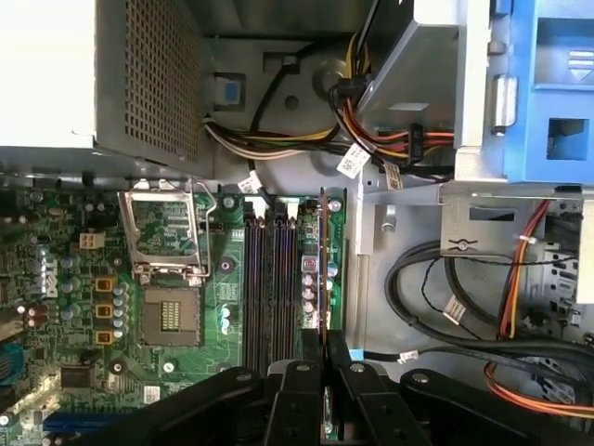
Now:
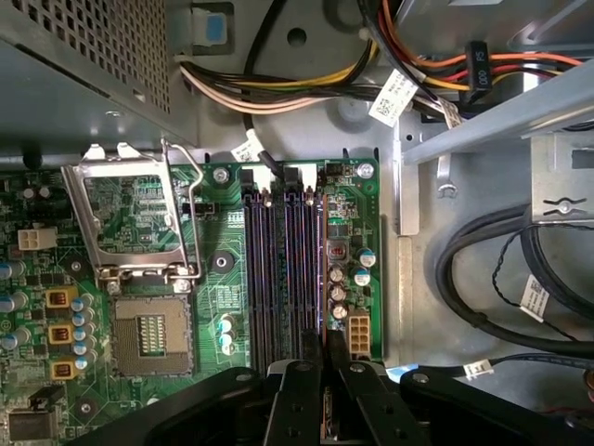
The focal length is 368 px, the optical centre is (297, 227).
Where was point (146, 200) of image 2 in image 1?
[172, 216]
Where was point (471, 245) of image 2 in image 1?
[411, 265]
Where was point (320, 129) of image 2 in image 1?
[304, 172]
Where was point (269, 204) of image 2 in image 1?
[263, 226]
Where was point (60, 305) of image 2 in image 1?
[105, 289]
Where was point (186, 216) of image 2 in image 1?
[201, 231]
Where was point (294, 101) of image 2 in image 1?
[286, 151]
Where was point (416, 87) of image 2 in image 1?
[369, 155]
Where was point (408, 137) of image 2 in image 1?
[369, 183]
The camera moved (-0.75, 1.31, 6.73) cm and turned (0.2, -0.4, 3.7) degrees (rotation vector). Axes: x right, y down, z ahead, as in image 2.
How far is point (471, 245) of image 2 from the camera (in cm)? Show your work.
Same point in image 1: (411, 265)
Lens distortion: small
Corrected for the turn = (411, 265) rotated by (-0.2, 0.4, -3.7) degrees = (416, 259)
Parallax in x = 416 - 471 = -55 px
Pixels from centre = 416 - 297 = 119 px
Depth = (focal length · move right - pixels from centre · move ahead) / parallax = (368 · (-0.75) - 119 · 6.73) / (-55) = (-276 - 800.87) / (-55) = -1076.87 / (-55) = 19.6 cm
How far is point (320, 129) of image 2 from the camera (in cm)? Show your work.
Same point in image 1: (304, 172)
Lens distortion: small
Corrected for the turn = (304, 172) rotated by (-0.2, 0.4, -3.7) degrees = (303, 173)
Parallax in y = 173 - 129 = 44 px
Pixels from centre = 173 - 227 = -54 px
Depth = (focal length · move down - pixels from centre · move ahead) / parallax = (368 · 1.31 - (-54) · 6.73) / 44 = (482.08 - (-363.42)) / 44 = 845.5 / 44 = 19.2 cm
